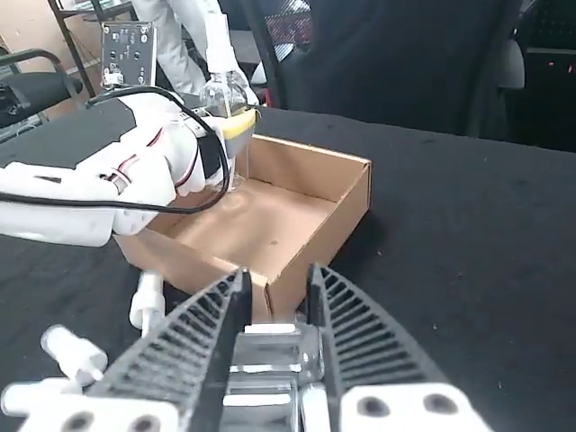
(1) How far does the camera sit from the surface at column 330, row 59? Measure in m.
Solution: about 0.711 m
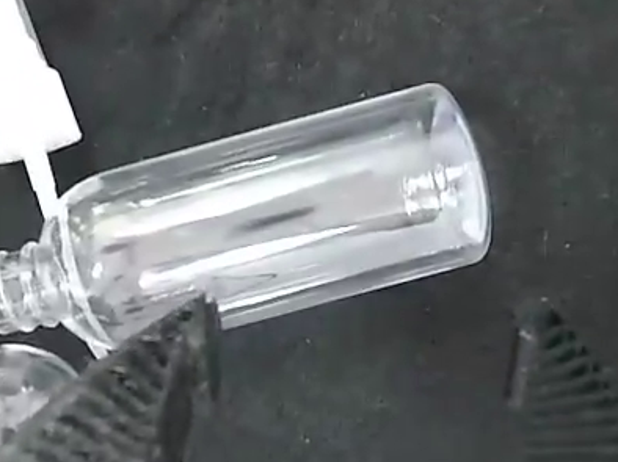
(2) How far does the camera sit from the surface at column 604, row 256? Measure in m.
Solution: about 0.188 m
